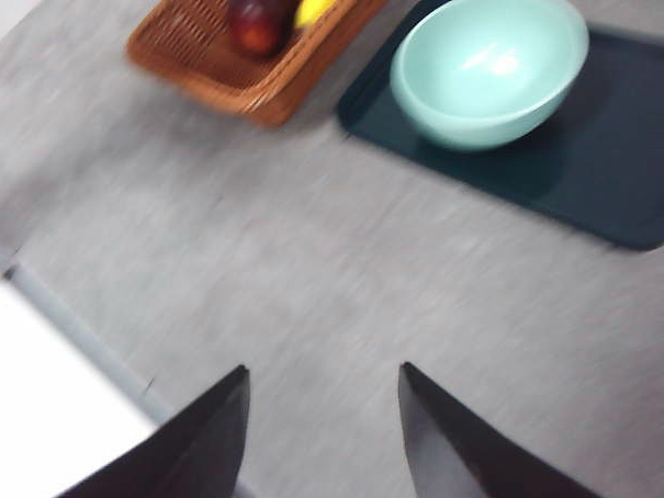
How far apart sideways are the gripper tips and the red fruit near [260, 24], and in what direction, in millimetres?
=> Left 55 mm
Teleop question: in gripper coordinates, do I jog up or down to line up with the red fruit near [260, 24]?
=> Up
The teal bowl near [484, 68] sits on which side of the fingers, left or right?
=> Right
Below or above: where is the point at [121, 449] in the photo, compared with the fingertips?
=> Below
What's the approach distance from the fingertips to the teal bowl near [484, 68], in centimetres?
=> 31.5 cm
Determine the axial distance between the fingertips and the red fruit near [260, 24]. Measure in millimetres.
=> 396 mm
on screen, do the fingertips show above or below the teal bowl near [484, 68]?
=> Below
